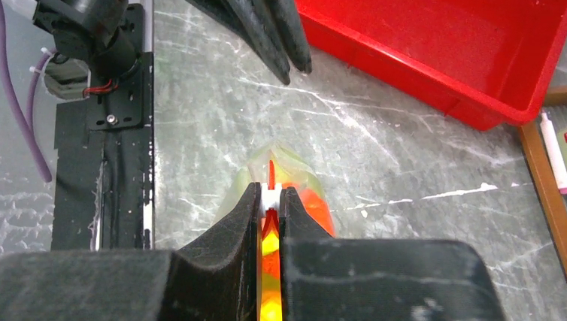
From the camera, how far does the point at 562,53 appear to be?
47.0cm

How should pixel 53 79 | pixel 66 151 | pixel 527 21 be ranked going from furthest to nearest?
pixel 527 21, pixel 53 79, pixel 66 151

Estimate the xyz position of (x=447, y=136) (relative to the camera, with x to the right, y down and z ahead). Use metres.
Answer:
(0.220, -0.032, 0.431)

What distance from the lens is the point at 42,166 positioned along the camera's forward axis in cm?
41.1

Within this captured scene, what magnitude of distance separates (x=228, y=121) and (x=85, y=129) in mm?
187

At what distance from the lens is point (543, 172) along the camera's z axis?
0.393m

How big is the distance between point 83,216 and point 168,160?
0.116 meters

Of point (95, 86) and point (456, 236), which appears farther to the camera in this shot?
point (95, 86)

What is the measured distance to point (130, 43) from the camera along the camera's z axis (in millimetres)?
429

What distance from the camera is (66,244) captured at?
0.383m

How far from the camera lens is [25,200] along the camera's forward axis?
15.74 inches

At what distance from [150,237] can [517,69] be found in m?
0.527

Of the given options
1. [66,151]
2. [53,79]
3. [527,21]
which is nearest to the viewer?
[66,151]

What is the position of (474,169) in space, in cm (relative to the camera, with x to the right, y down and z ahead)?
(24.7, 1.2, 41.8)

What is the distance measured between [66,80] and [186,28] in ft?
0.593

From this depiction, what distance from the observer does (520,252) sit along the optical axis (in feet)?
1.272

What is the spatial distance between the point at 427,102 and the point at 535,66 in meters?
0.130

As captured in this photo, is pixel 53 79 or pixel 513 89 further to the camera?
pixel 53 79

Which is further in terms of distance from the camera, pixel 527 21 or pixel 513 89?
pixel 527 21

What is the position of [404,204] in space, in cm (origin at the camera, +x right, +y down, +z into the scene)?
(15.1, 5.4, 40.5)

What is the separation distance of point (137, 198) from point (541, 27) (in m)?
0.586

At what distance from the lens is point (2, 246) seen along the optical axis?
0.385 m

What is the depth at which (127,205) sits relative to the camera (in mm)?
401
